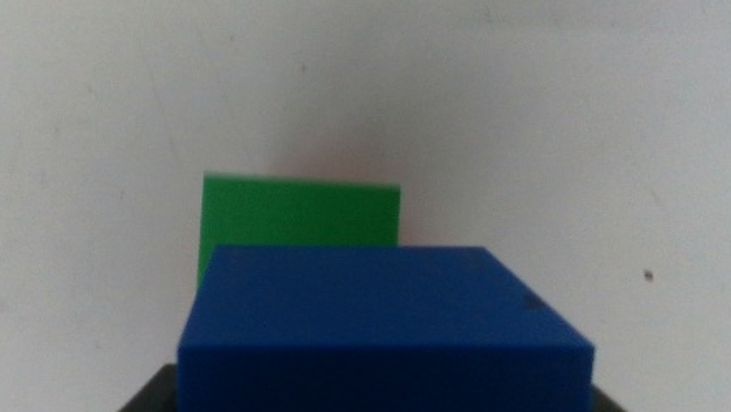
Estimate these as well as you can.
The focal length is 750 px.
Distance of point (9, 22) from the lens in inches? Answer: Roughly 10.9 inches from the viewpoint.
Report the point-to-point distance between point (369, 47) and point (678, 237). (Unit: inches) Answer: Roughly 5.3 inches in a straight line.
Out of point (354, 225) and point (248, 65), which is closer in? Answer: Point (354, 225), it seems.
